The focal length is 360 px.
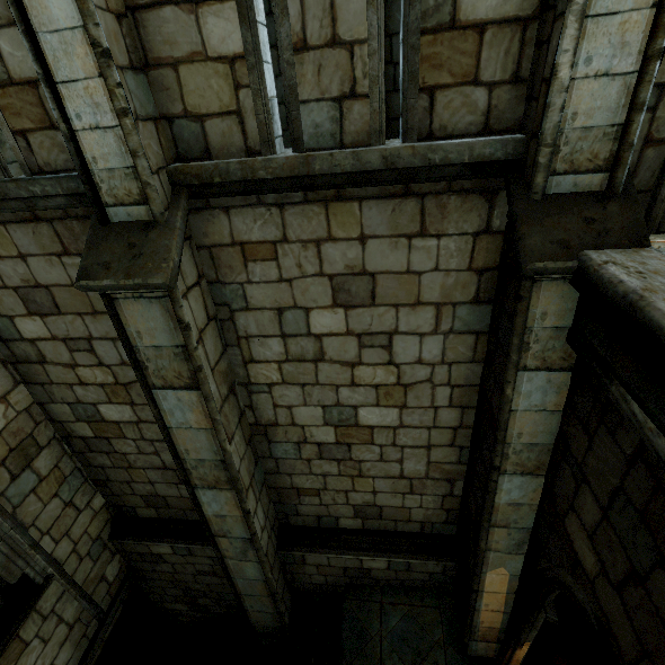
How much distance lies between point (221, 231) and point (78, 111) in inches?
54.8

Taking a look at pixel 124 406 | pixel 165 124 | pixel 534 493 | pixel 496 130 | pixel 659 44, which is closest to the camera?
pixel 659 44

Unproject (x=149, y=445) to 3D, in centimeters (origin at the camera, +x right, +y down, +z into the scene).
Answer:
(-283, 174, 561)

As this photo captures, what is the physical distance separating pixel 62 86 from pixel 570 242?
3.99 meters

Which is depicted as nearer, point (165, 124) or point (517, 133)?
point (517, 133)

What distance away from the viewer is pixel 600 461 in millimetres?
2824

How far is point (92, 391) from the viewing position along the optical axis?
508 centimetres

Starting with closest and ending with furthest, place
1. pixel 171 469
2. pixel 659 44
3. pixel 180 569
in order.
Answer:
pixel 659 44 → pixel 171 469 → pixel 180 569

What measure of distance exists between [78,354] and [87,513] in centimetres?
335

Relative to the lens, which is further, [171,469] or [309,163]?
[171,469]

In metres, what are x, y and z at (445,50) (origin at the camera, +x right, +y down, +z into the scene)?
(0.85, -2.13, 2.67)

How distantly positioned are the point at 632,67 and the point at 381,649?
304 inches

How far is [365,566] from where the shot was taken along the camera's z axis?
626cm

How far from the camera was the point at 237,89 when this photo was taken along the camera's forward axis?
296 centimetres

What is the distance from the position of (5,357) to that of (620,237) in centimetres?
700

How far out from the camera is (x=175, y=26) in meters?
2.76

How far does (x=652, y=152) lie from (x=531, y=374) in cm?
193

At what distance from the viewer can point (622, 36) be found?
223 cm

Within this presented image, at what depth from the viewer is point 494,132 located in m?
2.92

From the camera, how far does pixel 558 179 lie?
271 centimetres

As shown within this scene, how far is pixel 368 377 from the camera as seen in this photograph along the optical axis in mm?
4410

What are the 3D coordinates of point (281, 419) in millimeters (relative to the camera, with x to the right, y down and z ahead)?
(-706, 1195, 4986)

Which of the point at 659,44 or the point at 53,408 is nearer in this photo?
the point at 659,44
